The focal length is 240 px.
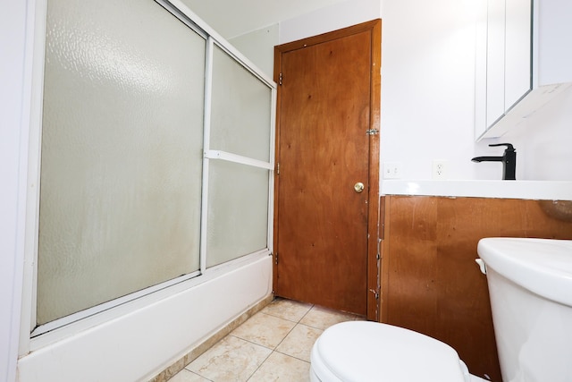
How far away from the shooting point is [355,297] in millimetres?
1576

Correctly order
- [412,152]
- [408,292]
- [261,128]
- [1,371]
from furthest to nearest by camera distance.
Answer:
[261,128] → [412,152] → [408,292] → [1,371]

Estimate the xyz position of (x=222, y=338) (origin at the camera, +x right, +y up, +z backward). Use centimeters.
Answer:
(-34, -81, -132)

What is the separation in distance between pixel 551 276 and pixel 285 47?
1.93 m

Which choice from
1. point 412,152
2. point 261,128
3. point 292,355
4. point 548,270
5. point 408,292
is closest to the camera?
point 548,270

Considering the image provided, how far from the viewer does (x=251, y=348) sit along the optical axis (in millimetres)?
1253

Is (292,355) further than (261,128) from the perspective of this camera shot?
No

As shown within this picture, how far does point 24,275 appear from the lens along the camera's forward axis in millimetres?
635

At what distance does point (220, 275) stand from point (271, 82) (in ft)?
4.51

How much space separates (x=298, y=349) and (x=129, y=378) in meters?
0.76

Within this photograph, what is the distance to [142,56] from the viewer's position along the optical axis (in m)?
0.94

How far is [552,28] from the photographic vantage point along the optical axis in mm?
621

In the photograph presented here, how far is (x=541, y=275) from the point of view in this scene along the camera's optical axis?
0.40 meters

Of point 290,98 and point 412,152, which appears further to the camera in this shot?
point 290,98

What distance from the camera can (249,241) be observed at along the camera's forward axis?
1.64 m

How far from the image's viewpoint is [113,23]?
846mm

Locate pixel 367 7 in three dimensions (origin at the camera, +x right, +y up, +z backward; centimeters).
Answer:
(53, 119, -157)

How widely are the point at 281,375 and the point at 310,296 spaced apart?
0.67 metres

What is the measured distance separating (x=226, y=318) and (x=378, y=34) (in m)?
1.95

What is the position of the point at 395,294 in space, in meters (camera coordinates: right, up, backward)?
(0.48, -0.45, -1.05)

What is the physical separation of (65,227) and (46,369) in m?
0.38

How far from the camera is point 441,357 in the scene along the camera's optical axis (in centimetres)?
59

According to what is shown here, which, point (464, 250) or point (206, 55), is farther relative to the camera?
point (206, 55)
